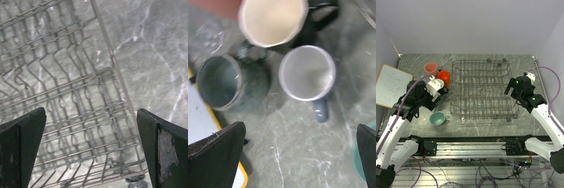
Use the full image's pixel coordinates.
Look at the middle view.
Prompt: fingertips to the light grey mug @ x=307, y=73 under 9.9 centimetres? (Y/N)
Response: N

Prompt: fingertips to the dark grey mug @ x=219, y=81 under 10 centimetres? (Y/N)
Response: N

